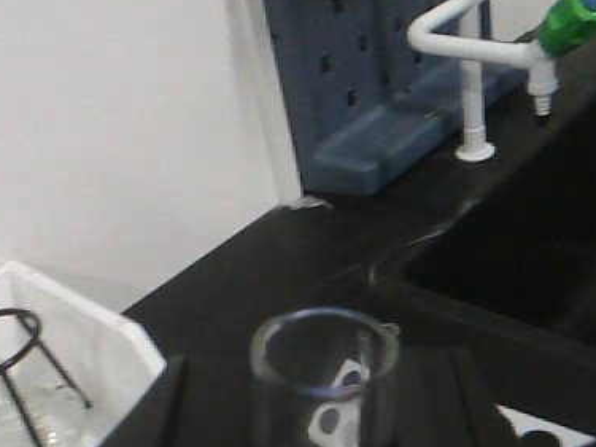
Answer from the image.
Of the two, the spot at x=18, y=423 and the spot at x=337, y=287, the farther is the spot at x=337, y=287.
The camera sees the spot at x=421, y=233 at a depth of 81.6 centimetres.
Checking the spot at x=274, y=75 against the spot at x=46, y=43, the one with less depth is the spot at x=46, y=43.
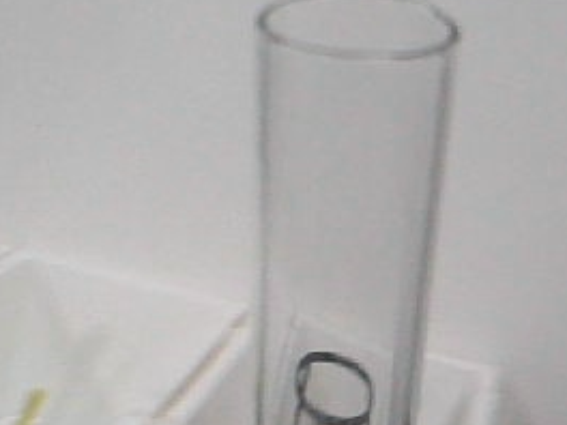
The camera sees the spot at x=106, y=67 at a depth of 65.6 centimetres.
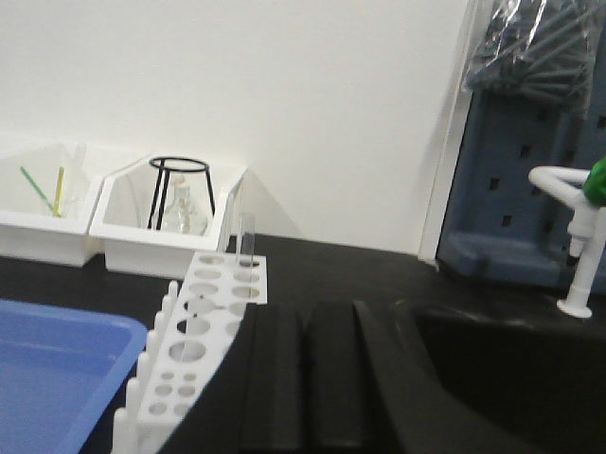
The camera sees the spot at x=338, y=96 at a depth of 74.7 centimetres.
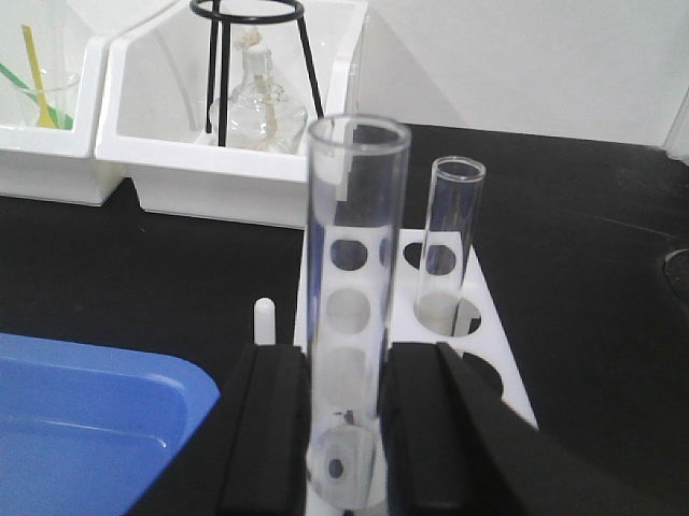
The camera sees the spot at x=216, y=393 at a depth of 22.6 centimetres.
